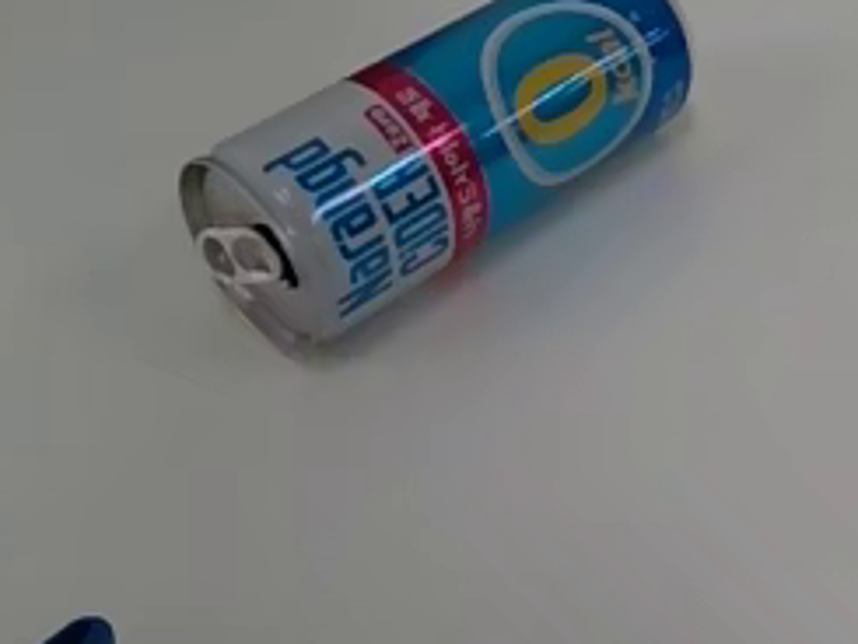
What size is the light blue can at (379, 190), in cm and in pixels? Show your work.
Actual size: about 13.7 cm
Edge pixels: (215, 276), (684, 32)
Size in the image = sqrt((684 - 215)^2 + (276 - 32)^2) = 529 px
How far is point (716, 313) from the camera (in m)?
0.338
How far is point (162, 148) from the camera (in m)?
0.406
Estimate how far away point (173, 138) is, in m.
0.409
